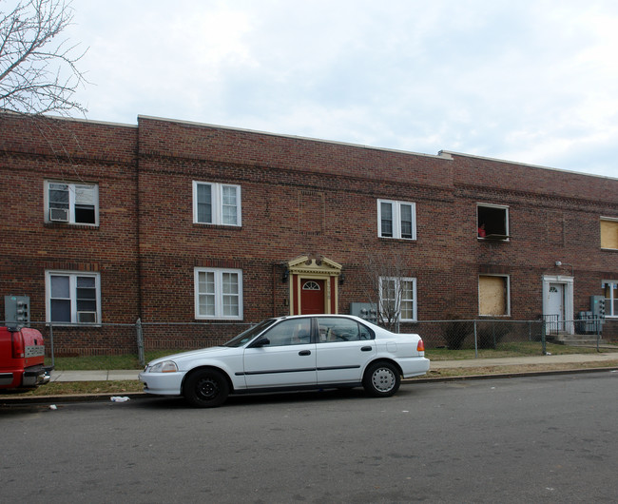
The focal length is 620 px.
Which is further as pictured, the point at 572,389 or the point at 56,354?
the point at 56,354

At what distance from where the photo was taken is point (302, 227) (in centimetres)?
1991

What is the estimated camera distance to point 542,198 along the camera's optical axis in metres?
24.6

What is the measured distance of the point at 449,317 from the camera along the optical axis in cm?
2106

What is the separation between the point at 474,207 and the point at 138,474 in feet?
63.5

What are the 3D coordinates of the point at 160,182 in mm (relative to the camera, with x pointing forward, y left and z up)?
(18172, 4332, 2035)

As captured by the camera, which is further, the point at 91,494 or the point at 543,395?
the point at 543,395

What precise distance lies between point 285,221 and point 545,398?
428 inches

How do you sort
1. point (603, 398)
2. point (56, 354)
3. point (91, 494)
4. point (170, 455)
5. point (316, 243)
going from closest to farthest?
point (91, 494)
point (170, 455)
point (603, 398)
point (56, 354)
point (316, 243)

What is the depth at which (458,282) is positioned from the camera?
22.6m

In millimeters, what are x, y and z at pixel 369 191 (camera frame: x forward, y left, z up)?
(21031, -2034, 2034)

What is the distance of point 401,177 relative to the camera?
21594 mm

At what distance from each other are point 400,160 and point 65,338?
1221cm

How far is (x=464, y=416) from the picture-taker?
8.95 m

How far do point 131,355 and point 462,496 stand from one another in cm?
1341

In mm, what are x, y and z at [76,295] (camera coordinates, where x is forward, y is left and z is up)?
(17391, 6477, -1205)

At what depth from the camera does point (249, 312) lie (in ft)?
62.5

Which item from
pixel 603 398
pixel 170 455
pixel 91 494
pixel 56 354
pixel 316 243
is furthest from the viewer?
pixel 316 243

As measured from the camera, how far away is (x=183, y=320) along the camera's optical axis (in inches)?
714

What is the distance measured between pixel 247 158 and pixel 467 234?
29.0ft

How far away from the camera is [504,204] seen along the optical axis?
23.8 m

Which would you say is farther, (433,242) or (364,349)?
(433,242)

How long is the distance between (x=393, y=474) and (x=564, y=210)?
71.0 ft
